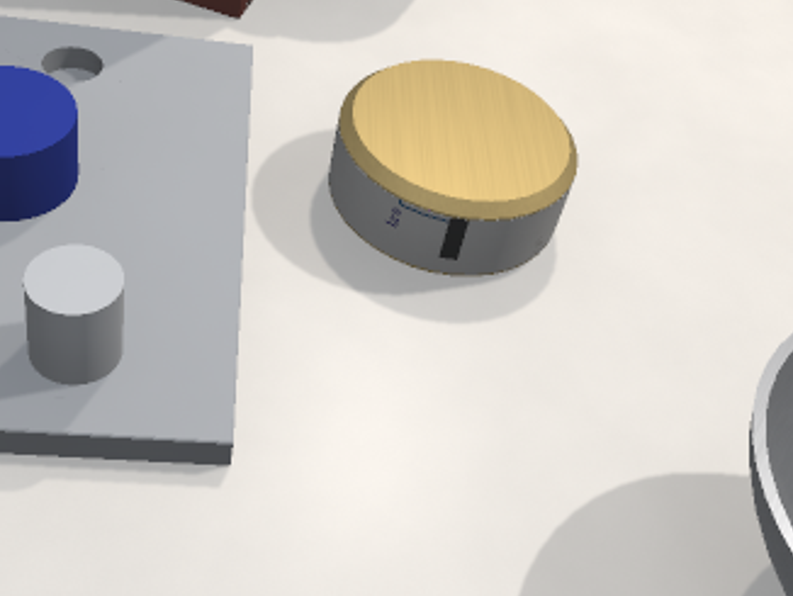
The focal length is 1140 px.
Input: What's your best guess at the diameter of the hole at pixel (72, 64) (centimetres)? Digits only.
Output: 2
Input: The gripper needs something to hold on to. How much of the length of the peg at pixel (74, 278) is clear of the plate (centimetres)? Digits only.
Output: 3
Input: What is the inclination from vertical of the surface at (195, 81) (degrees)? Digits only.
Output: 90
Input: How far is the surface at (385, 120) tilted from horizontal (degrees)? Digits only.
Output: 0
